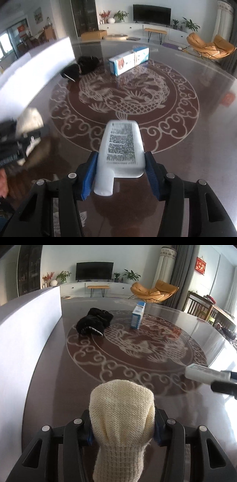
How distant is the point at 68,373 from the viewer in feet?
0.59

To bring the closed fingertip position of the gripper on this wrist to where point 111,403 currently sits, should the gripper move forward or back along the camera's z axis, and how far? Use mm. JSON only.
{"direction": "back", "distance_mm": 46}

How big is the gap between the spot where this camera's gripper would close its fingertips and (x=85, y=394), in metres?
0.06

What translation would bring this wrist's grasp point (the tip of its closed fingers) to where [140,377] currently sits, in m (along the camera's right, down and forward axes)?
(0.033, -0.020, 0.064)

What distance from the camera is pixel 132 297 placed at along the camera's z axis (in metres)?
2.25

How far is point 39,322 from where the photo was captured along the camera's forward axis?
0.18 m

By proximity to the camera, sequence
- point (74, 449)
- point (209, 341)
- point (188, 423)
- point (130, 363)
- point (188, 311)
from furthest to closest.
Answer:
point (188, 311) > point (209, 341) > point (130, 363) > point (188, 423) > point (74, 449)

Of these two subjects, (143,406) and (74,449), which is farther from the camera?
(143,406)

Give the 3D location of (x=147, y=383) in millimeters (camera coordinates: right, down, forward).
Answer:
(49, 34, 184)

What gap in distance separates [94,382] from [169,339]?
251mm

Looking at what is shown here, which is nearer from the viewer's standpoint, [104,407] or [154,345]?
[104,407]

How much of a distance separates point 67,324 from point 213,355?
502 mm

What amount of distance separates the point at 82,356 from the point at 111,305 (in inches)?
13.86

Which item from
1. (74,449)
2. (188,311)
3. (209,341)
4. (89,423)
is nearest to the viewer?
(74,449)

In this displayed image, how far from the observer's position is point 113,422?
7.3 centimetres

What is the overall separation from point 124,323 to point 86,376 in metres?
0.22

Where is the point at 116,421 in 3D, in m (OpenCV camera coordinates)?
(-0.002, 0.042, 0.073)

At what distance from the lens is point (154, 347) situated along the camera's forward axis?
0.854 feet

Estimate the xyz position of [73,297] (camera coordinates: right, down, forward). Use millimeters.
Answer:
(-1140, -1693, 2334)

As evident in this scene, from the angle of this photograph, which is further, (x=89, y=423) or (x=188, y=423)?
(x=188, y=423)

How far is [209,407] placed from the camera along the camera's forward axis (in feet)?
0.52

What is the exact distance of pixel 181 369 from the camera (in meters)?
0.22

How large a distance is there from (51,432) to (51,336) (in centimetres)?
26.1

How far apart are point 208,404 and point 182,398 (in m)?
0.07

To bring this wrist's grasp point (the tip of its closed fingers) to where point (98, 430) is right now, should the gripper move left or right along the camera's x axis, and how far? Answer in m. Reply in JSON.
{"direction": "left", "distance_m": 0.020}

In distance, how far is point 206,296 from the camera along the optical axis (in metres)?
1.59

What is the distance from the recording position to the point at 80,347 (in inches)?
9.02
